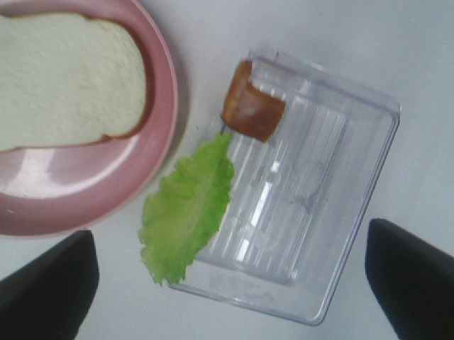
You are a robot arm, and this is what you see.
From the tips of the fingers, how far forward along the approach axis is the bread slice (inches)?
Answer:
6
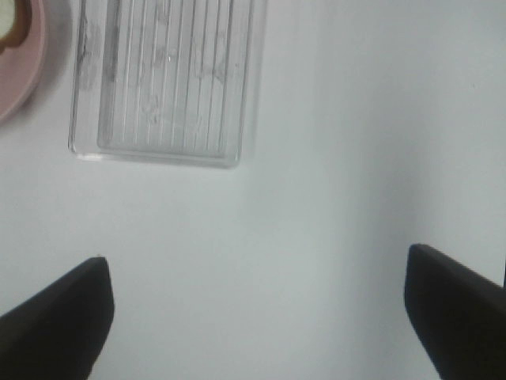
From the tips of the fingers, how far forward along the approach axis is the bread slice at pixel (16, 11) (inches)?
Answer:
10
